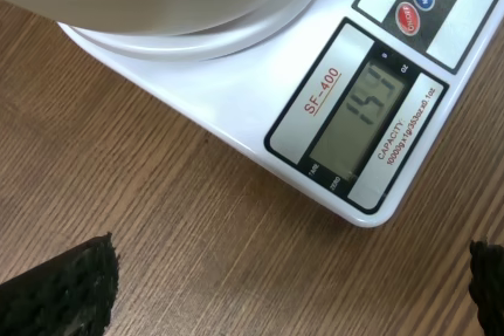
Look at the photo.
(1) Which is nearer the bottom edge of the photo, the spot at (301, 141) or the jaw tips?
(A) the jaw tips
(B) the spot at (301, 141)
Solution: A
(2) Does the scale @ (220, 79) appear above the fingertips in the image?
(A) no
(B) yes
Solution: B
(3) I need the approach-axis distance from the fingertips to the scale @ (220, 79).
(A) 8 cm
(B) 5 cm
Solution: A
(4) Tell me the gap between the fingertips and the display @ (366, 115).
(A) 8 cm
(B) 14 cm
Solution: A
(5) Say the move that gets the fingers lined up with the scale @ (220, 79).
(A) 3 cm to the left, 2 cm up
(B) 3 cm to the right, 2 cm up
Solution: A
